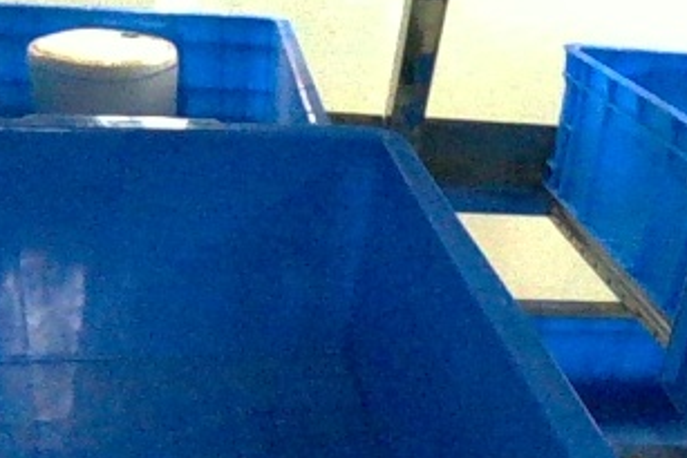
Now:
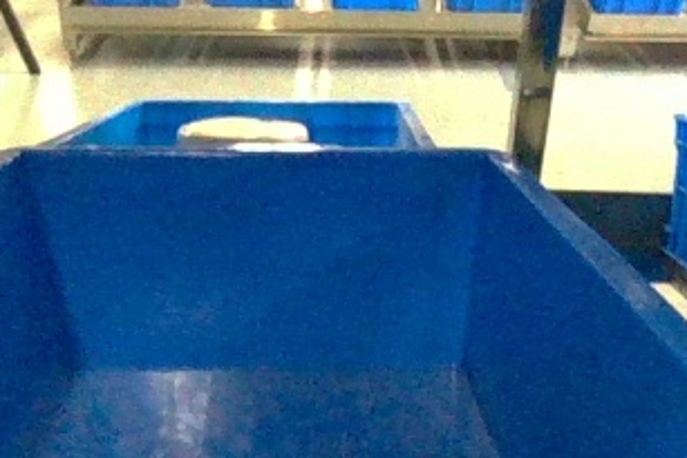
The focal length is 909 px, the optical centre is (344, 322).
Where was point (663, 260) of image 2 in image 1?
[543, 195]
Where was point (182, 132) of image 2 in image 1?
[32, 51]
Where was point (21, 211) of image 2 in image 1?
out of view
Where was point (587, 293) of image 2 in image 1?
[492, 365]
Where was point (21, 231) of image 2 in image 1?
out of view
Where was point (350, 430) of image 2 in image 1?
[228, 438]
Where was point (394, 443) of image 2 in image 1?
[276, 455]
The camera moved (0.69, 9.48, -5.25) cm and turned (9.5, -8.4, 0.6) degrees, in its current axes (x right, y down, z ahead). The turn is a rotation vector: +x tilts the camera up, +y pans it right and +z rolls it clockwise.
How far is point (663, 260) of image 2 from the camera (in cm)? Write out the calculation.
Same point in image 1: (543, 195)
Lens distortion: small
Corrected for the turn = (543, 195) rotated by (-9.5, 8.4, -0.6) degrees = (685, 342)
Shift in y = 342 − 260 = 82 px
Pixels from centre = 342 − 322 = 20 px
Depth = (focal length × move down − pixels from centre × move ahead) ÷ shift = (909 × 9.48 − 20 × (-5.25)) ÷ 82 = (8617.32 − (-105)) ÷ 82 = 8722.32 ÷ 82 = 106.4 cm
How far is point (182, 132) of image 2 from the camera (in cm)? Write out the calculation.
Same point in image 1: (32, 51)
Lens distortion: small
Corrected for the turn = (32, 51) rotated by (-9.5, 8.4, -0.6) degrees = (181, 218)
Shift in y = 218 − 132 = 86 px
Pixels from centre = 218 − 322 = -104 px
Depth = (focal length × move down − pixels from centre × move ahead) ÷ shift = (909 × 9.48 − (-104) × (-5.25)) ÷ 86 = (8617.32 − 546) ÷ 86 = 8071.32 ÷ 86 = 93.9 cm
